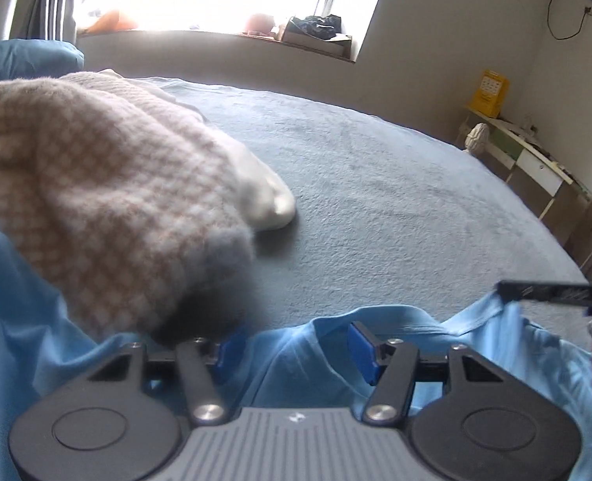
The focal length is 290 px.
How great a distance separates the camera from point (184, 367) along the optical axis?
0.258 feet

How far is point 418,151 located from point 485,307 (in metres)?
0.474

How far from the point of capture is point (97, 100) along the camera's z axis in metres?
0.158

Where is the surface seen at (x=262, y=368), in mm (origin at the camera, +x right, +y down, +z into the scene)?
(-17, 64, 136)

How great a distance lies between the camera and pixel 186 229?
13.6cm

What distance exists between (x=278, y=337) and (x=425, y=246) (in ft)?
0.715

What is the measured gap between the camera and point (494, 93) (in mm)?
1152

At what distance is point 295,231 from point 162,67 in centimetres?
126.9

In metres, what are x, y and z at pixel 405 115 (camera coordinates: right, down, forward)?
(0.584, -0.676, 1.382)

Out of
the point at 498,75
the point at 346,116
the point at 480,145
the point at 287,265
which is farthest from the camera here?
the point at 498,75

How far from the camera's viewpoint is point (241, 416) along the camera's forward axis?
5.9 cm

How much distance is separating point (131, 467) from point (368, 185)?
384mm

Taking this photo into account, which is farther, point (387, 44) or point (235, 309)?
point (387, 44)

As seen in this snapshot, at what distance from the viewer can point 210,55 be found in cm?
108.9

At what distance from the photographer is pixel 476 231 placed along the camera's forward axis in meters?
0.374

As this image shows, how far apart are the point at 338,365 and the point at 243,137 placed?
34.2cm

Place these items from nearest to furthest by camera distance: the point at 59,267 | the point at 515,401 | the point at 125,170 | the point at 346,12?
the point at 515,401
the point at 59,267
the point at 125,170
the point at 346,12

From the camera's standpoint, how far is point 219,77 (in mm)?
1154

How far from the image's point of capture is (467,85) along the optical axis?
127.1cm

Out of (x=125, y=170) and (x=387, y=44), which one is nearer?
(x=125, y=170)

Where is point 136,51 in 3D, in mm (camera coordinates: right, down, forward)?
(-716, -874, 971)

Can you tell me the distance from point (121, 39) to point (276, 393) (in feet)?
4.920

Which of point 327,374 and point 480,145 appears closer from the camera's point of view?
point 327,374
